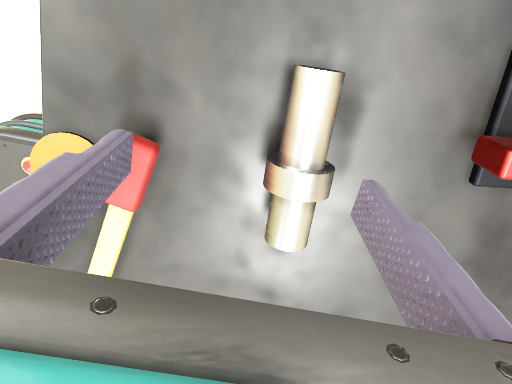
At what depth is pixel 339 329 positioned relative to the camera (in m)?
0.08

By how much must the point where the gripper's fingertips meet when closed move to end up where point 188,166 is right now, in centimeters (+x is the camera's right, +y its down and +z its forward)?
(-4.3, -0.9, 5.1)

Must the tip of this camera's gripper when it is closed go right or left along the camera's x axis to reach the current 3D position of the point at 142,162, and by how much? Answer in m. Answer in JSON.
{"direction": "left", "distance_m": 0.067}

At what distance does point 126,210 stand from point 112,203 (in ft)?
0.07

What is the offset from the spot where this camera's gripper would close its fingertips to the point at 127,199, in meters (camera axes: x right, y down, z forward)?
(-0.080, 0.014, 0.034)

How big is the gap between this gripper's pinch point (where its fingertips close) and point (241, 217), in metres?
0.07

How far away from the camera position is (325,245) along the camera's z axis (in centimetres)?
28.6

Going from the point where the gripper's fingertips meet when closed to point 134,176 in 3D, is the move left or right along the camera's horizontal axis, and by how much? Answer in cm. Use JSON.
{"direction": "left", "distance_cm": 7.3}

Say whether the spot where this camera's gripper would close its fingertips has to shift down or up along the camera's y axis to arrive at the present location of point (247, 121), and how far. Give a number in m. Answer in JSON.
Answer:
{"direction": "up", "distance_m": 0.038}

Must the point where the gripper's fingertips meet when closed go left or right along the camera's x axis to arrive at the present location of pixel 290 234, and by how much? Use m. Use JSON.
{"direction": "right", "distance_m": 0.027}

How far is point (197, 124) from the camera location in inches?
9.73

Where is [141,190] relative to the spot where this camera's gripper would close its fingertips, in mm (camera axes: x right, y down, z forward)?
(-70, 8, 33)

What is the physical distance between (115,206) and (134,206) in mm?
27

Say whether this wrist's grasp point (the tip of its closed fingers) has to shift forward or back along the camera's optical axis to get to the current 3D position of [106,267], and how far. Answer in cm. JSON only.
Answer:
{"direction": "forward", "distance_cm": 7.7}

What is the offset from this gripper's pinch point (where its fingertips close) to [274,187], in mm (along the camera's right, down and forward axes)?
(16, 7, 17)

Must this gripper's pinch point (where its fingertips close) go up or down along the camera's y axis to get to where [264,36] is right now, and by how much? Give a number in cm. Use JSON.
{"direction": "up", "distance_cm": 8.6}

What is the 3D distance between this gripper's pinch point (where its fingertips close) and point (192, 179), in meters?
0.07

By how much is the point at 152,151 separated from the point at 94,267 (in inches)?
4.63

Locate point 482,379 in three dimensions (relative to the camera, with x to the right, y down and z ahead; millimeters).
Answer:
(45, 37, 72)

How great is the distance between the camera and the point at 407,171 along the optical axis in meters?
0.26
